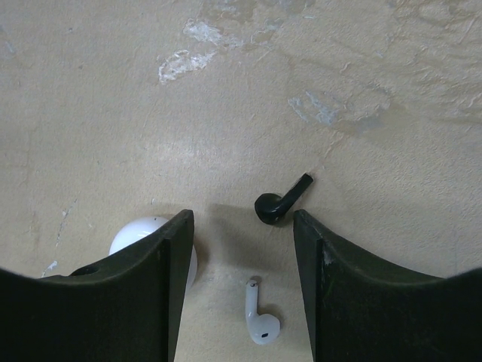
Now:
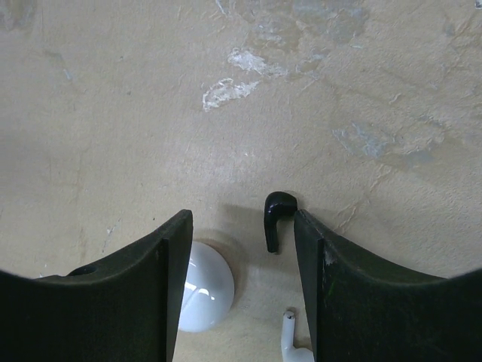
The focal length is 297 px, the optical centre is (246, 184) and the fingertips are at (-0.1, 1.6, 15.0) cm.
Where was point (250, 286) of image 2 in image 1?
[213, 258]
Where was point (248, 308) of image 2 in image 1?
[212, 280]
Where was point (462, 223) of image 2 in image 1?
[408, 183]
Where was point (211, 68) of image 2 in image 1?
[166, 39]
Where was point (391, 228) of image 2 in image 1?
[345, 192]
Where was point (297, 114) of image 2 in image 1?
[254, 84]
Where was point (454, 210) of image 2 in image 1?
[400, 172]
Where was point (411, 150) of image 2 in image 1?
[361, 116]
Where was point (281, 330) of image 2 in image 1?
[245, 299]
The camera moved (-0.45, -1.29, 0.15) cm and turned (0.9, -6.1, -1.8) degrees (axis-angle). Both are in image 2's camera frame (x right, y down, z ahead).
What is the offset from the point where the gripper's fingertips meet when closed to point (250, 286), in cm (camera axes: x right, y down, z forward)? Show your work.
Match in image 1: (213, 258)
Lens distortion: small
With the camera's turn undone = (213, 258) rotated by (-0.9, 6.1, 1.8) degrees = (242, 262)
Shift in y = 262 - 286 = -24 px
Pixels from centre = 262 - 184 = 78 px
Depth = (focal length × move down - pixels from centre × move ahead) / shift = (297 × (-1.29) - 78 × 0.15) / (-24) = (-383.13 - 11.7) / (-24) = -394.83 / (-24) = 16.5 cm
Right of the camera = (x - centre x) × depth / focal length = (250 - 246) × 16.5 / 297 = 0.2 cm
Down from the camera = (y - centre y) × depth / focal length = (286 - 184) × 16.5 / 297 = 5.7 cm
Offset = (right, down, depth) - fingertips = (0.2, 5.7, 16.5) - (-0.1, 1.6, 15.0) = (0.3, 4.1, 1.5) cm
Between the fingers? no
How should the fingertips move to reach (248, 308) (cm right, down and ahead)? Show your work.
Match in image 1: (212, 280)
Lens distortion: small
With the camera's turn undone = (212, 280) rotated by (-0.9, 6.1, 1.8) degrees = (241, 284)
Shift in y = 284 - 308 = -24 px
Pixels from centre = 284 - 184 = 100 px
Depth = (focal length × move down - pixels from centre × move ahead) / shift = (297 × (-1.29) - 100 × 0.15) / (-24) = (-383.13 - 15) / (-24) = -398.13 / (-24) = 16.6 cm
Right of the camera = (x - centre x) × depth / focal length = (248 - 246) × 16.6 / 297 = 0.1 cm
Down from the camera = (y - centre y) × depth / focal length = (308 - 184) × 16.6 / 297 = 6.9 cm
Offset = (right, down, depth) - fingertips = (0.1, 6.9, 16.6) - (-0.1, 1.6, 15.0) = (0.2, 5.3, 1.6) cm
Between the fingers? no
